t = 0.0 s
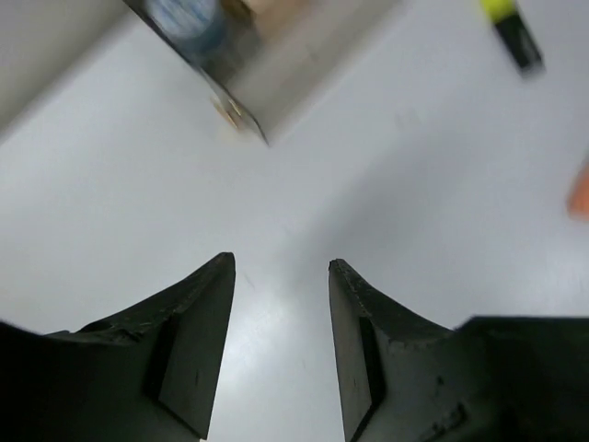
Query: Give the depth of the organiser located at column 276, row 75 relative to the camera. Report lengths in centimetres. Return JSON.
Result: {"estimate_cm": 40.1}
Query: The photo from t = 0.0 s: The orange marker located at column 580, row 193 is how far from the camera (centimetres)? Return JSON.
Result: {"estimate_cm": 35.7}
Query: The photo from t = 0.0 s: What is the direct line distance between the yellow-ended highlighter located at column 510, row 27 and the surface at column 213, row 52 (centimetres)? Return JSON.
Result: {"estimate_cm": 30.9}
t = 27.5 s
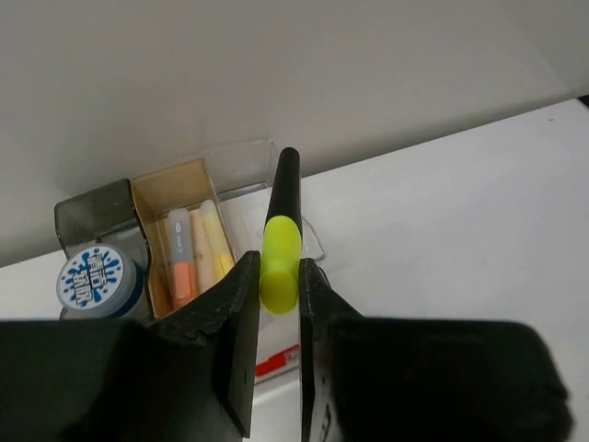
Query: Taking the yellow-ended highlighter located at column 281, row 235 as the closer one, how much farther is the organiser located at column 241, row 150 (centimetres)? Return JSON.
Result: {"estimate_cm": 26.1}
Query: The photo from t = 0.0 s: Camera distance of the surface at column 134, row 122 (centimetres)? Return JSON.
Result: {"estimate_cm": 40.8}
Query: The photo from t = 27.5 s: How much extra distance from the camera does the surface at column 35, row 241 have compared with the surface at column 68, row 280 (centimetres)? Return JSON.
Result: {"estimate_cm": 9.7}
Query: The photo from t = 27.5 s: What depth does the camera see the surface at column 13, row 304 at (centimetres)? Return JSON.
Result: {"estimate_cm": 38.3}
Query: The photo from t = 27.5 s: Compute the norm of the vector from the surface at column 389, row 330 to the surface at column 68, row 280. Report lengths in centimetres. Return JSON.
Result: {"estimate_cm": 35.1}
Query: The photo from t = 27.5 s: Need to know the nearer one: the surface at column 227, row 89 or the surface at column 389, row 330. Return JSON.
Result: {"estimate": "surface at column 389, row 330"}
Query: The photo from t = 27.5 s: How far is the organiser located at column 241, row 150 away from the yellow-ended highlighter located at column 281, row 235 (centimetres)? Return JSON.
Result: {"estimate_cm": 28.0}
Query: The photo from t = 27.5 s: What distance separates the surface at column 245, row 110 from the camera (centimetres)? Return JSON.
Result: {"estimate_cm": 35.9}
